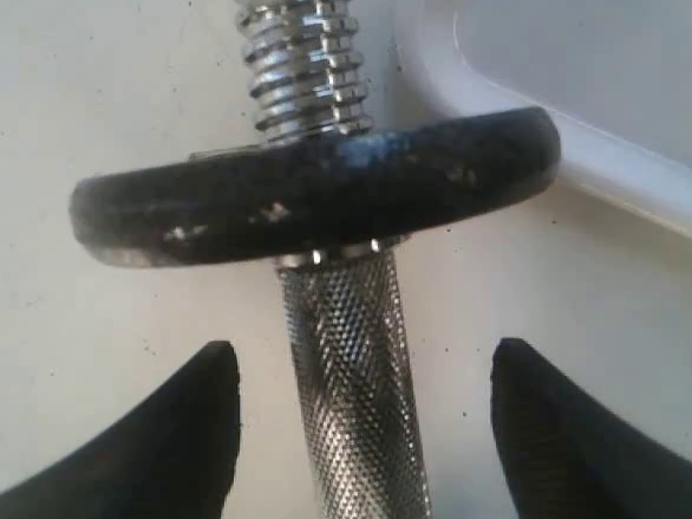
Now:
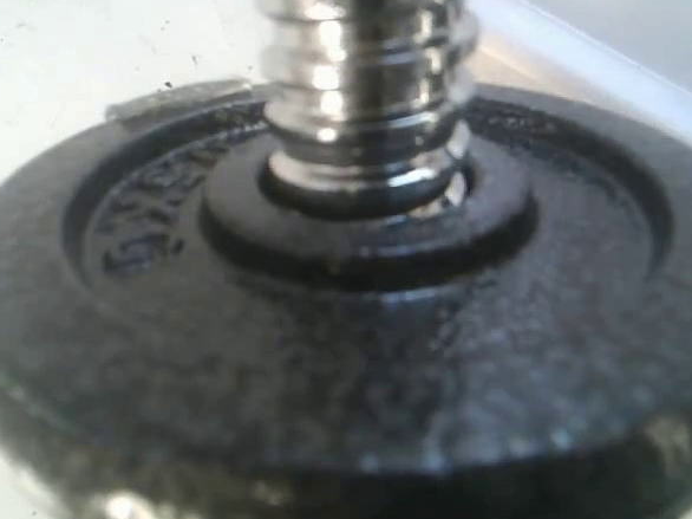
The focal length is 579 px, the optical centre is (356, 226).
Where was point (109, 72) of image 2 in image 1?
hidden
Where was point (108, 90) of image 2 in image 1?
hidden
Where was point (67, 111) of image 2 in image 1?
hidden
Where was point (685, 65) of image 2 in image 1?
out of view
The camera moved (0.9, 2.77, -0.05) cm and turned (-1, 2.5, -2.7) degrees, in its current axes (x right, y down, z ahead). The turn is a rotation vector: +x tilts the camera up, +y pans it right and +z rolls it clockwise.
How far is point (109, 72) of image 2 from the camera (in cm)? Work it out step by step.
Same point in image 1: hidden, so can't triangulate
Depth by eye ≈ 16.4 cm
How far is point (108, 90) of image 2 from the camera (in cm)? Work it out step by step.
Same point in image 1: hidden, so can't triangulate
Depth by eye ≈ 16.4 cm
